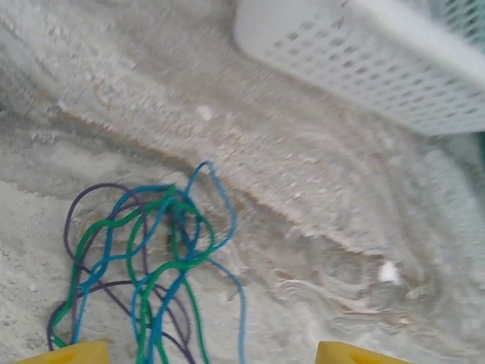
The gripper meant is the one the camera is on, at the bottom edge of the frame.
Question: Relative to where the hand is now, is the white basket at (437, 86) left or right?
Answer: right

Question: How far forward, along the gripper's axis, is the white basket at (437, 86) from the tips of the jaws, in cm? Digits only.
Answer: 16.5

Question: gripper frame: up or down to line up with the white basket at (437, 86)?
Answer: up

